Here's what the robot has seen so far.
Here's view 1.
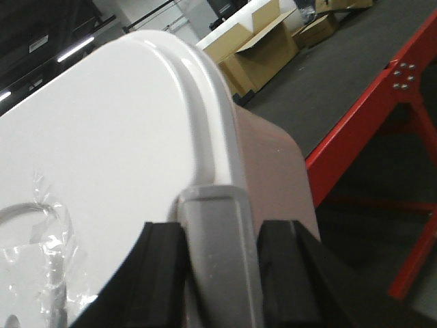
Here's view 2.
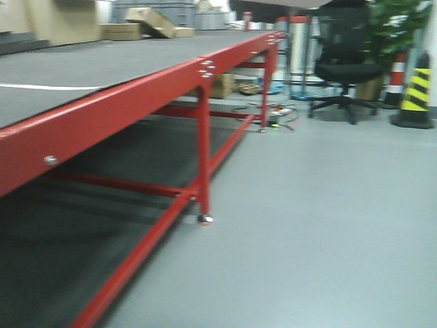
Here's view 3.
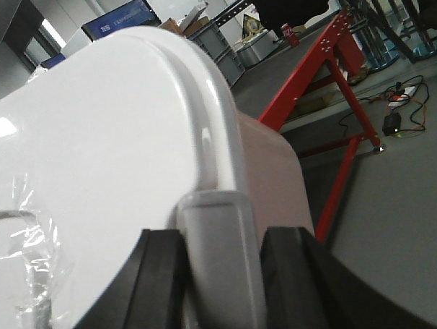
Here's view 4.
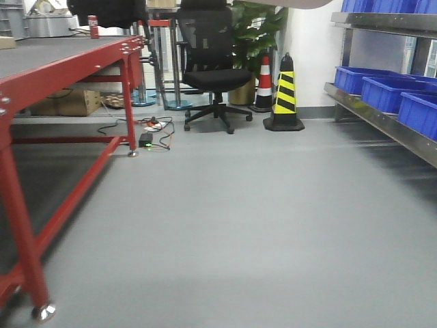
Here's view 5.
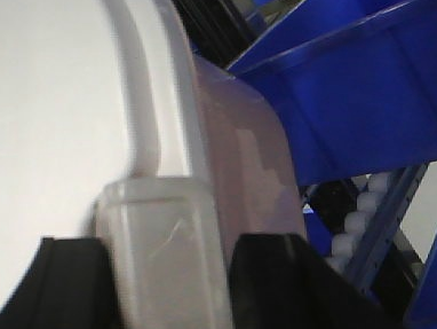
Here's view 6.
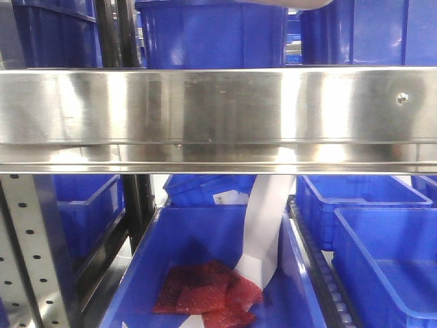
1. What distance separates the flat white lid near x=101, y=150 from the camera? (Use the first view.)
roughly 0.150 m
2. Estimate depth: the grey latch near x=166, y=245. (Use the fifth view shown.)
roughly 0.106 m
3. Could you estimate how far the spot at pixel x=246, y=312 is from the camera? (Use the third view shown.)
roughly 0.096 m
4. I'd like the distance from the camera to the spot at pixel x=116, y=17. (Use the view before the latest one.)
roughly 0.137 m
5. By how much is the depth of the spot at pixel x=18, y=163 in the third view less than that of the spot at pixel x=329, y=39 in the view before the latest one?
0.405 m
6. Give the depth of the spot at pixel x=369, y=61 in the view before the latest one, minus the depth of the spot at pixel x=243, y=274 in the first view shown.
0.495 m
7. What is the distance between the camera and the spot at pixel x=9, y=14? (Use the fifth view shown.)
roughly 0.150 m
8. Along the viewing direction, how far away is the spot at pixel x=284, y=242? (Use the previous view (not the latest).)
roughly 0.114 m
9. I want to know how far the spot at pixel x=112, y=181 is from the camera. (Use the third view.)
roughly 0.136 m
